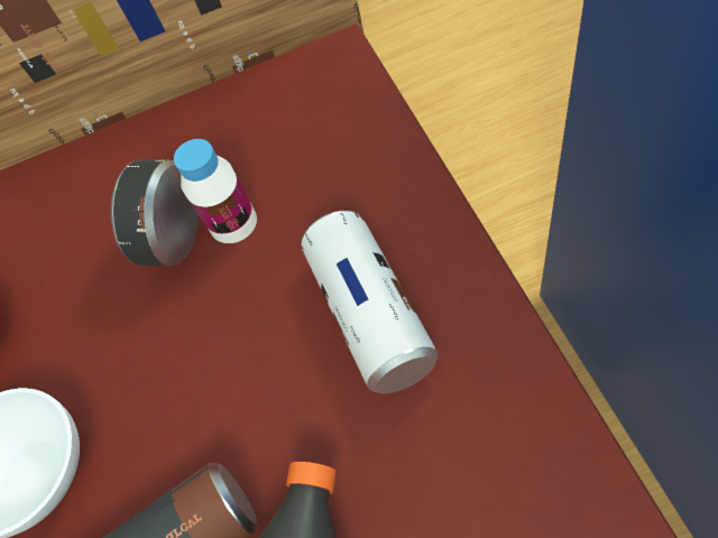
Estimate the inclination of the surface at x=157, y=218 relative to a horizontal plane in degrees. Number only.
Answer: 89
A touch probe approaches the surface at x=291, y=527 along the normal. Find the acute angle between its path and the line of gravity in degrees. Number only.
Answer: 24
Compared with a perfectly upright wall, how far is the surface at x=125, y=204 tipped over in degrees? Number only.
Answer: 65
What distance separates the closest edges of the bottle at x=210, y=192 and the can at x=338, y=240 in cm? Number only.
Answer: 6.3
